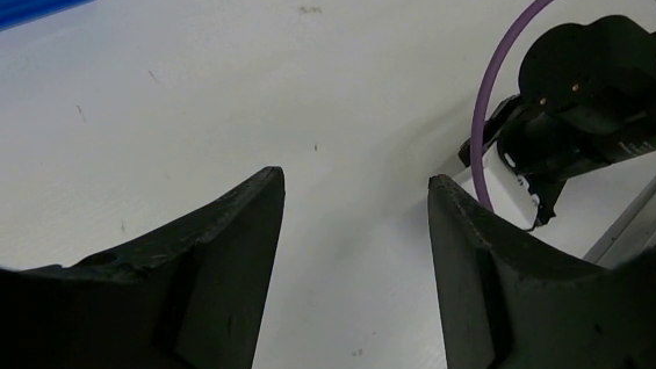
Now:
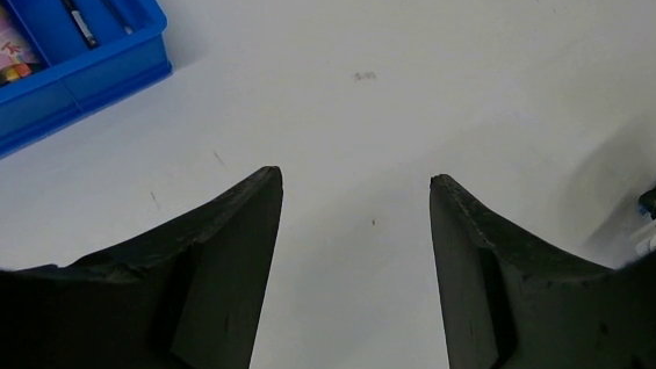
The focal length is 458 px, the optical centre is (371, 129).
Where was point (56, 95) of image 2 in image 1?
out of view
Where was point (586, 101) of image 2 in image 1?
hidden
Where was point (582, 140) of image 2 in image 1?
hidden
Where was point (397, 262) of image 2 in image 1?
[342, 192]
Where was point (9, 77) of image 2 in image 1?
out of view
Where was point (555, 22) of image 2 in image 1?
out of view
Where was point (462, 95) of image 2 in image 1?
[410, 35]
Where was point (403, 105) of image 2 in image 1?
[349, 40]
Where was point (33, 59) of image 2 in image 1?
out of view
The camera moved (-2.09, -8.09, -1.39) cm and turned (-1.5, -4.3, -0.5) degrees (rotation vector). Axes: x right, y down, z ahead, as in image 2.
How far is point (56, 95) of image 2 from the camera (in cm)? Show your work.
Same point in image 1: out of view, so can't triangulate
Depth by eye ≈ 35.6 cm
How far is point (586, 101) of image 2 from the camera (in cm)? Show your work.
Same point in image 1: hidden, so can't triangulate
Depth by eye ≈ 57.5 cm
